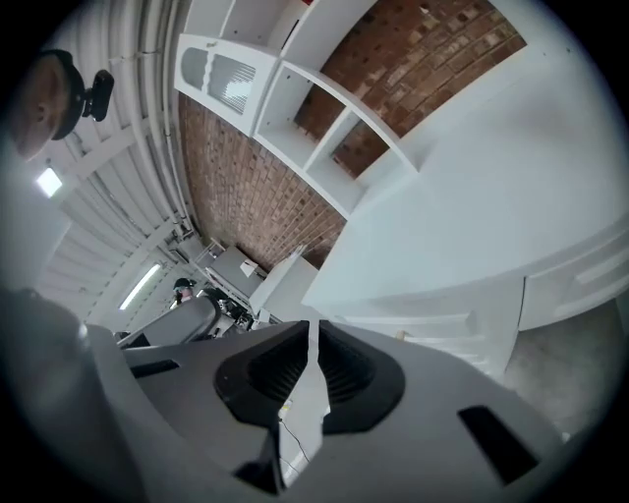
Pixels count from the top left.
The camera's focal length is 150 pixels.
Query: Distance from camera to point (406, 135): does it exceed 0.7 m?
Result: No
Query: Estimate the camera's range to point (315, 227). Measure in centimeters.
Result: 115.4
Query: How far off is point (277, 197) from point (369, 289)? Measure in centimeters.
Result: 107.1
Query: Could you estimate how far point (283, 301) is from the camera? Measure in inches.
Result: 37.7
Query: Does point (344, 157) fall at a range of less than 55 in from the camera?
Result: Yes
